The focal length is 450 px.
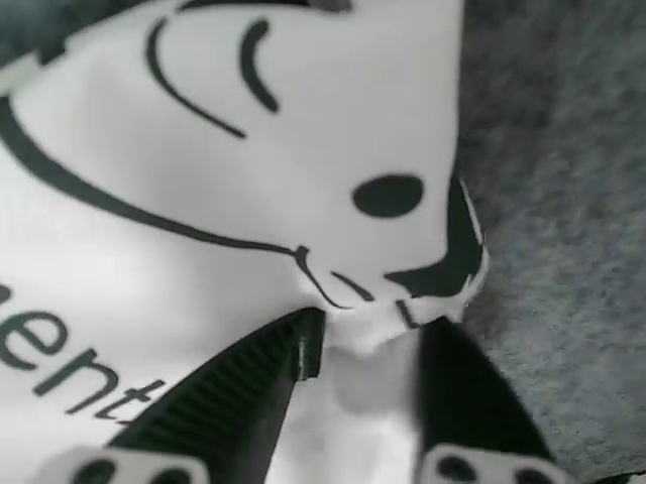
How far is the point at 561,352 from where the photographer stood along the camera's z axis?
142 mm

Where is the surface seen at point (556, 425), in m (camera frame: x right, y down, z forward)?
(0.085, 0.069, 0.173)

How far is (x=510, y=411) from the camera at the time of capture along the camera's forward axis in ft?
0.291

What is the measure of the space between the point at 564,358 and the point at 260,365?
0.099m

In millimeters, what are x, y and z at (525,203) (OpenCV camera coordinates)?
(42, -9, 100)

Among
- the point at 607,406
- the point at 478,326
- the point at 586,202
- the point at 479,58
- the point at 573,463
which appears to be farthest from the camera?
the point at 573,463

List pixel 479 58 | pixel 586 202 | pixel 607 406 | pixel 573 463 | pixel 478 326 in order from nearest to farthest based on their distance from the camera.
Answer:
pixel 479 58 → pixel 586 202 → pixel 478 326 → pixel 607 406 → pixel 573 463

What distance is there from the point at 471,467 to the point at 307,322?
0.177 feet

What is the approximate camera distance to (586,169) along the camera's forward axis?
0.098 m

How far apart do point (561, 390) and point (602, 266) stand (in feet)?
0.195

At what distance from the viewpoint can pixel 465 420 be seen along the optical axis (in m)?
0.086

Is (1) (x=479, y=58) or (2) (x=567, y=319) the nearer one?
(1) (x=479, y=58)

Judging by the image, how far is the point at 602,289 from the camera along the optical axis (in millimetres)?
125

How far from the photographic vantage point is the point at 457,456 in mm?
74

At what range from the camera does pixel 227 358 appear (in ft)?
0.333

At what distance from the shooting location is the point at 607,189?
0.102m

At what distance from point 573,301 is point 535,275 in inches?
0.78

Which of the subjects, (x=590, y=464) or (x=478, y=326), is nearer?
(x=478, y=326)

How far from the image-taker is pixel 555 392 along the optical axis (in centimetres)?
15.7

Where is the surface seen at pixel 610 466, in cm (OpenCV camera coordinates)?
(12.8, 10.3, 20.9)

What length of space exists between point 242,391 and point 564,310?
9.1cm

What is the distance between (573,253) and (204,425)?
0.309ft

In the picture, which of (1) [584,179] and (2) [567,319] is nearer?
(1) [584,179]
